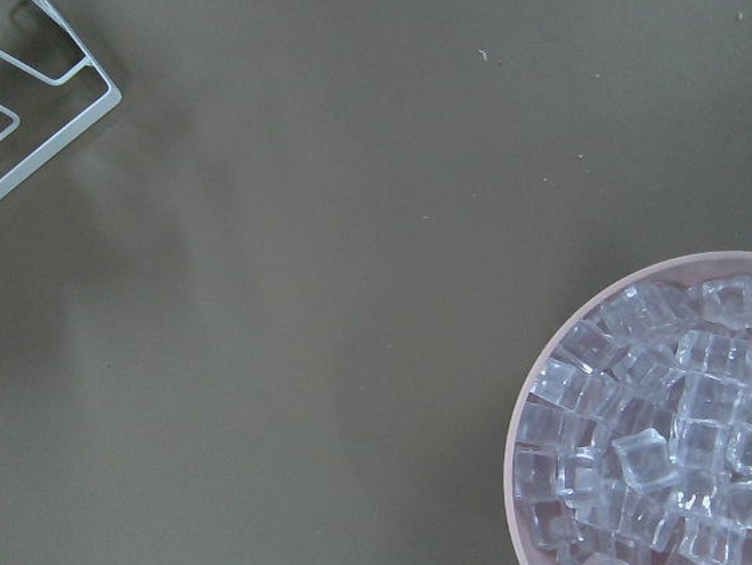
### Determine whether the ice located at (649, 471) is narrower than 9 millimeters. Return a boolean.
false

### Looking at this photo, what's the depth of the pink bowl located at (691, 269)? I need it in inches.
Looks like 10.9 inches.

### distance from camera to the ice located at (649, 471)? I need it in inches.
Roughly 11.8 inches from the viewpoint.

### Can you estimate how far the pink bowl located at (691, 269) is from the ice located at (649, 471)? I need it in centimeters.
It comes to 9.9 centimeters.

